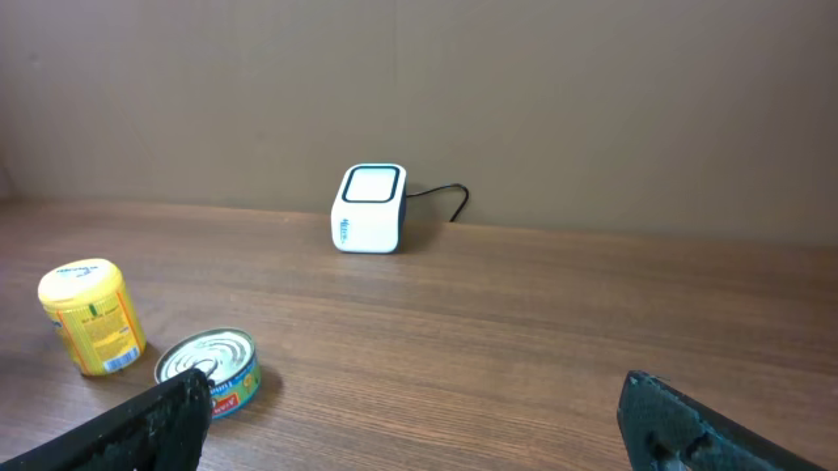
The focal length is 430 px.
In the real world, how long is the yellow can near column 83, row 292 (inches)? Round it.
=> 4
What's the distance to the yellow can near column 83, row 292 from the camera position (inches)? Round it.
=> 13
